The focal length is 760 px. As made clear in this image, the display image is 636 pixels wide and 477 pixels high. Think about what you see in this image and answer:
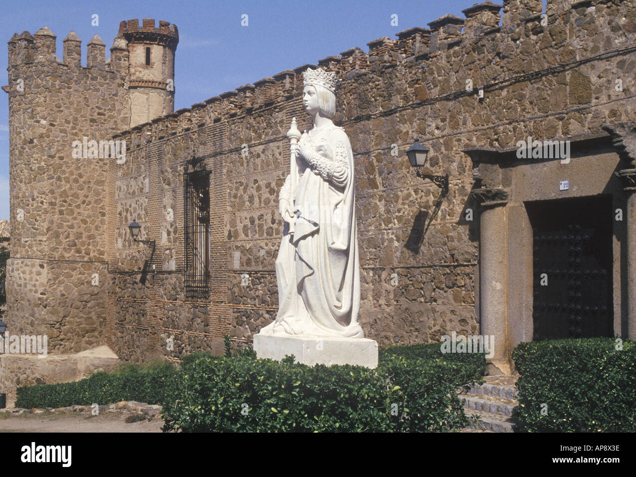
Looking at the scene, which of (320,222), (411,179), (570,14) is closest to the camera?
(320,222)

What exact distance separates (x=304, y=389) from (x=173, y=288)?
1299 centimetres

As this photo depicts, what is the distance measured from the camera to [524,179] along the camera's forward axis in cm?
986

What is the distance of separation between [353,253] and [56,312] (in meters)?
15.2

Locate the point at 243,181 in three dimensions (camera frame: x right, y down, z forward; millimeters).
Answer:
(-1594, -1206, 16130)

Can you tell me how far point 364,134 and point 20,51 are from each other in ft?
40.4

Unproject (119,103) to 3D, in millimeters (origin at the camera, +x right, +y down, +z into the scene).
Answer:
(-5548, -3780, 21220)

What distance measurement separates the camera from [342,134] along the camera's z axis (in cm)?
683

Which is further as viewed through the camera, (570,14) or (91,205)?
(91,205)

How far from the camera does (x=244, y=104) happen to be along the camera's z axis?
16.1m

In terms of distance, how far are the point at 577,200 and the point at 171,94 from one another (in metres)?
15.3

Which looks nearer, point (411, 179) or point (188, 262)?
point (411, 179)

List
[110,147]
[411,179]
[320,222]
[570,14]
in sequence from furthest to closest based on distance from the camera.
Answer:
[110,147], [411,179], [570,14], [320,222]

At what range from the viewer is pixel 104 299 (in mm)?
21112

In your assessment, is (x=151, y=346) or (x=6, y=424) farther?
(x=151, y=346)

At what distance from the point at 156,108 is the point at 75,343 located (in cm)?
694

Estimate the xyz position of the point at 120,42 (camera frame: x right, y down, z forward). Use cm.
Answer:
(-555, -551, 2133)

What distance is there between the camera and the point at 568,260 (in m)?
9.60

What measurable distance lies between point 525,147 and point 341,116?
416 cm

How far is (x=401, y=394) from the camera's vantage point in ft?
19.8

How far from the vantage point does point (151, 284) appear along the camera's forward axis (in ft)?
63.0

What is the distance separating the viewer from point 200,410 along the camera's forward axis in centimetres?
609

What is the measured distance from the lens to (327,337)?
6.47 meters
